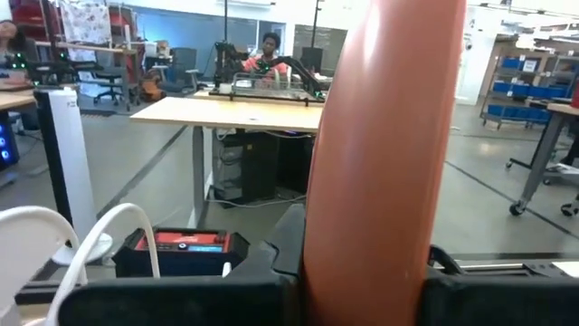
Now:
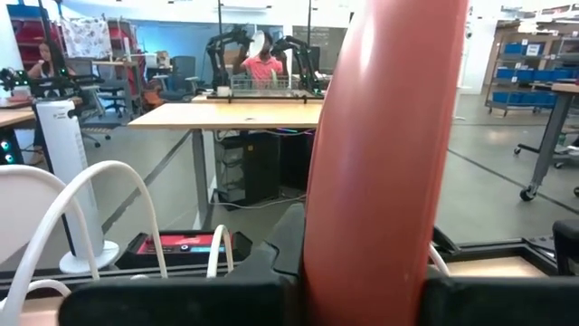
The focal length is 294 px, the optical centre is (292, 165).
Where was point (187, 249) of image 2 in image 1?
[185, 248]
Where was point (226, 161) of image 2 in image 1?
[224, 158]
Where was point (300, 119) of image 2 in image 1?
[301, 122]
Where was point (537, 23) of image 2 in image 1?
[535, 40]
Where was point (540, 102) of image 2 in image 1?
[533, 118]
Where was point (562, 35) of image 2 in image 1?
[558, 54]
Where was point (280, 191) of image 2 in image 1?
[276, 192]
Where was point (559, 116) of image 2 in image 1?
[553, 134]
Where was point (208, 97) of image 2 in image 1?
[210, 93]
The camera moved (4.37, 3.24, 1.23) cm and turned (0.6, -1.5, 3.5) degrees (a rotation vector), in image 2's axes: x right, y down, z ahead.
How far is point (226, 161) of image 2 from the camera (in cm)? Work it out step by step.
Same point in image 1: (224, 158)
Lens distortion: small
With the camera's turn undone = (224, 158) rotated by (-0.6, 1.5, -3.5) degrees = (232, 165)
Parallax in x = 232 - 226 = 6 px, too small to triangulate
Depth by eye: about 225.4 cm
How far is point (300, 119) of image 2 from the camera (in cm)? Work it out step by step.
Same point in image 1: (301, 122)
Lens distortion: small
With the camera's turn undone = (301, 122) rotated by (-0.6, 1.5, -3.5) degrees = (306, 124)
Parallax in x = 306 - 300 = 6 px, too small to triangulate
Depth by eye: about 178.8 cm
